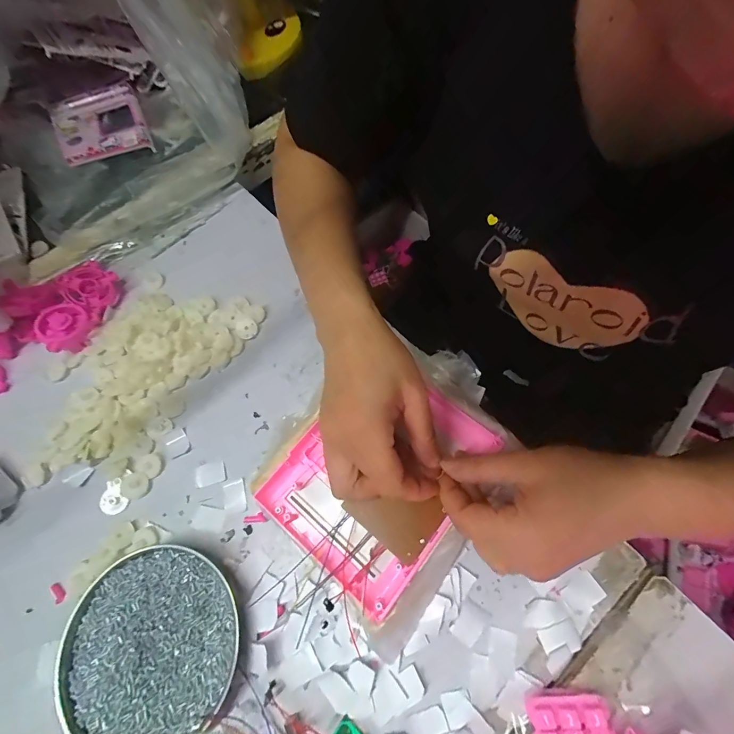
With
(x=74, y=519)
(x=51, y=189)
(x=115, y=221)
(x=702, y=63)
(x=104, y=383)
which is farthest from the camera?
(x=51, y=189)

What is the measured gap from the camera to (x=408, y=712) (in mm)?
266

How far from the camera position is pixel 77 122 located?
511 millimetres

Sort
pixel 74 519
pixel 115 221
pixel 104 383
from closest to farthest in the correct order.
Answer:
pixel 74 519 → pixel 104 383 → pixel 115 221

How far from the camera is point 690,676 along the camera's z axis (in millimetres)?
254

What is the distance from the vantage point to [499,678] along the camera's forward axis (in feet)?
0.88

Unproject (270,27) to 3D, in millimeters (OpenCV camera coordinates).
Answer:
(-155, -549, 589)

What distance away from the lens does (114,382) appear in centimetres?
37.7

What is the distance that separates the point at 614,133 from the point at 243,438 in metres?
0.36

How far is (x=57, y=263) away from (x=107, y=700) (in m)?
0.44

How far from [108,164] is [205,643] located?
578 millimetres

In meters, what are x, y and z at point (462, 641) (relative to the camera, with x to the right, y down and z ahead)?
(0.073, 0.211, 0.280)

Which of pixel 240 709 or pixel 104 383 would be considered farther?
pixel 104 383

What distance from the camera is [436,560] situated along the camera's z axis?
10.77 inches

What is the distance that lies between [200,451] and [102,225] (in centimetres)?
30.9

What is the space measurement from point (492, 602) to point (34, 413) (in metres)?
0.47

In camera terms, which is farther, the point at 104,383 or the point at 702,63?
the point at 104,383

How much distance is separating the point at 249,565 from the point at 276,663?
73 millimetres

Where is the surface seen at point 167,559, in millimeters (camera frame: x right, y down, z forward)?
(-163, 158, 298)

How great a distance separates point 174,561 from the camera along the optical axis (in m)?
0.30

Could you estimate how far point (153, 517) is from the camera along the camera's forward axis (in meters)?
0.33

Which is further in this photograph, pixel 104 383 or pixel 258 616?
pixel 104 383

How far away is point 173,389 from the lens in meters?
0.37
